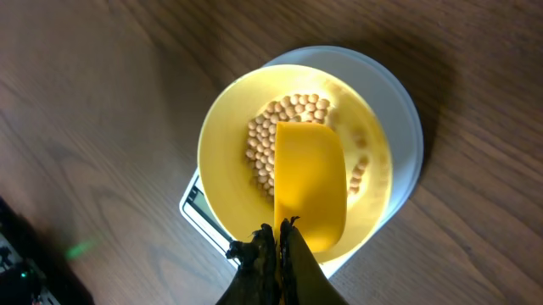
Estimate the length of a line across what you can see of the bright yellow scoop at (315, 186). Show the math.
Real span ≈ 3.3 cm
Endpoints: (275, 186), (346, 187)
Apparent span = √((346 - 275)² + (187 - 186)²) = 71 px
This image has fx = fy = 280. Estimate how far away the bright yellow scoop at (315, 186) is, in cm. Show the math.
Depth = focal length × real span / apparent span = 280 × 3.3 / 71 = 13.0 cm
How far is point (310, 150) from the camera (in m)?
0.123
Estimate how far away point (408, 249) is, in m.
0.220
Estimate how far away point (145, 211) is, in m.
0.331
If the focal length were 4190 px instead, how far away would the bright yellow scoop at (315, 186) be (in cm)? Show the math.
Depth = focal length × real span / apparent span = 4190 × 3.3 / 71 = 194.7 cm
